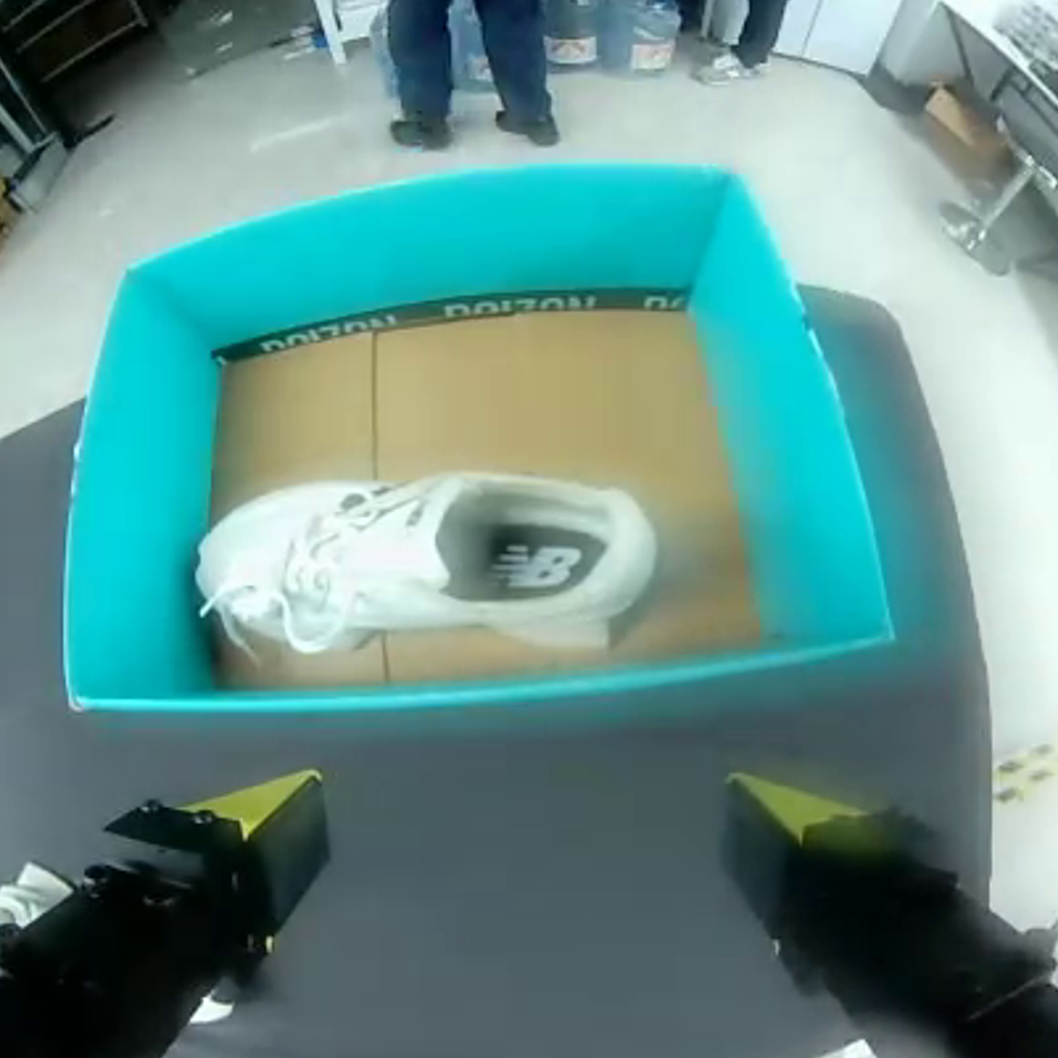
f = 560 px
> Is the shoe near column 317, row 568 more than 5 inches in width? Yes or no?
no
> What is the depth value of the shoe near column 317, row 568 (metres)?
0.279 metres
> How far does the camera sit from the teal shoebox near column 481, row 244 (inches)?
12.5 inches
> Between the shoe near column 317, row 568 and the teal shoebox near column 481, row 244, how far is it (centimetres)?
23.3 centimetres
